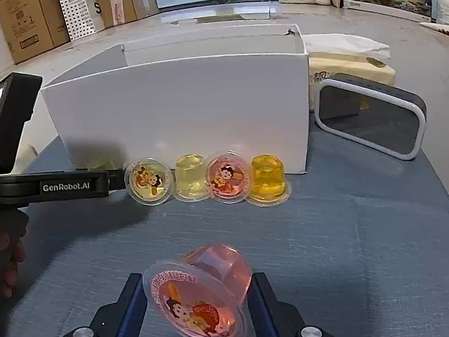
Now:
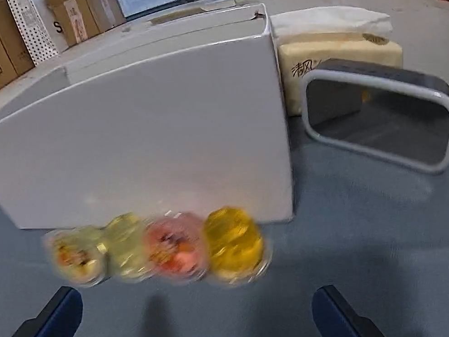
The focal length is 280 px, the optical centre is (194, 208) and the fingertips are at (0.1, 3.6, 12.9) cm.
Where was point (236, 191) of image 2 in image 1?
[266, 148]
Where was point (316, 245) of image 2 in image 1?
[320, 190]
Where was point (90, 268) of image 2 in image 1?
[160, 189]
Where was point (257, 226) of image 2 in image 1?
[283, 172]
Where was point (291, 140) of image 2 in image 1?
[309, 125]
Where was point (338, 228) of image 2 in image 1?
[336, 182]
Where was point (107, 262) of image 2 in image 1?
[174, 185]
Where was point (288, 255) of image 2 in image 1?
[301, 193]
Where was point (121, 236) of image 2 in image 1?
[187, 167]
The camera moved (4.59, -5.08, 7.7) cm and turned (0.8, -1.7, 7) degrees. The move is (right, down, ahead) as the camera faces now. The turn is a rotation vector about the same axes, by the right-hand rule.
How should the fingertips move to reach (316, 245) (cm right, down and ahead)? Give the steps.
In image 1: (320, 190)
Lens distortion: too large to triangulate
Depth ≈ 15.9 cm
Right of the camera ≈ 7.5 cm
Down from the camera ≈ 2.2 cm
From the fingertips = (right, down, depth) - fingertips = (7.5, 2.2, 15.9) - (0.1, 3.6, 12.9) = (7.4, -1.4, 3.0) cm
Between the fingers? no
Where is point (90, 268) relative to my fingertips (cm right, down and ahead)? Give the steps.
In image 1: (160, 189)
Lens distortion: too large to triangulate
Depth ≈ 18.1 cm
Right of the camera ≈ -7.2 cm
Down from the camera ≈ 4.1 cm
From the fingertips = (right, down, depth) - fingertips = (-7.2, 4.1, 18.1) - (0.1, 3.6, 12.9) = (-7.3, 0.5, 5.2) cm
Between the fingers? no
